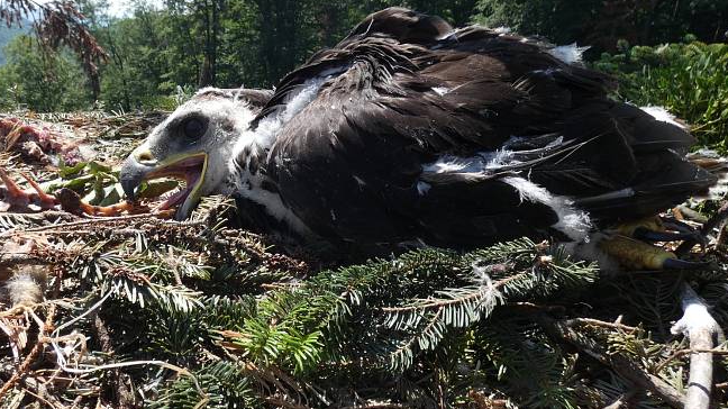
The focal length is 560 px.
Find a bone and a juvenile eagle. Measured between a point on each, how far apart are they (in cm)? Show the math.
Bone: pixel (10, 193), depth ≈ 48.5 cm
Juvenile eagle: pixel (426, 143), depth ≈ 46.6 cm
Gap across the image ≈ 36.0 cm
Depth gap = 48.5 - 46.6 = 1.9 cm
Straight-line distance = sqrt(gap across the image^2 + depth gap^2) = sqrt(36.0^2 + 1.9^2) = 36.1 cm
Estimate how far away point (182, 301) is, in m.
0.362
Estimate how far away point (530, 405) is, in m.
0.340
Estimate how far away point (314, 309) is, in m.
0.351
